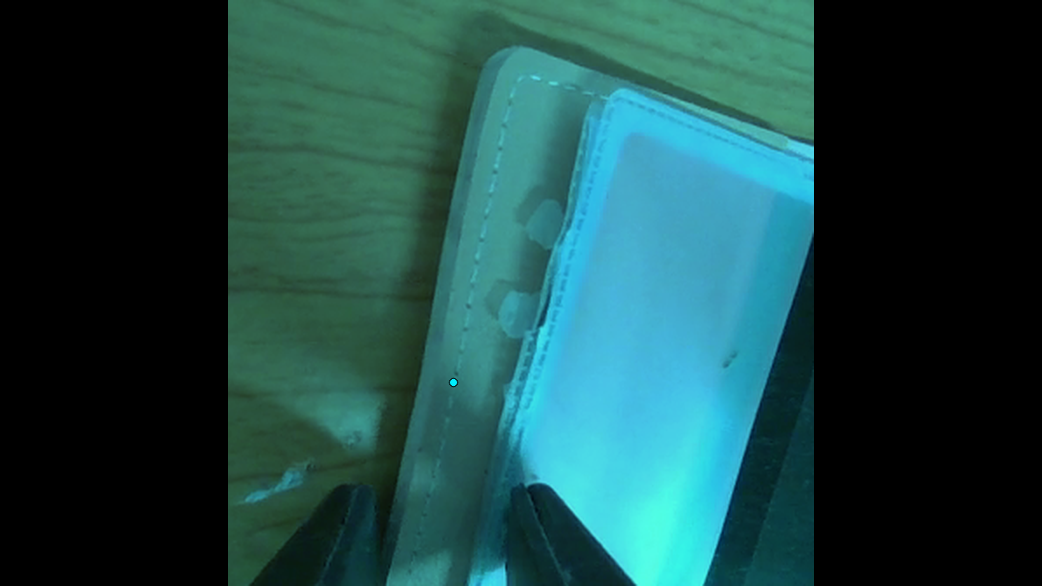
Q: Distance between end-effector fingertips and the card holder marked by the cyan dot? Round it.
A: 2 cm
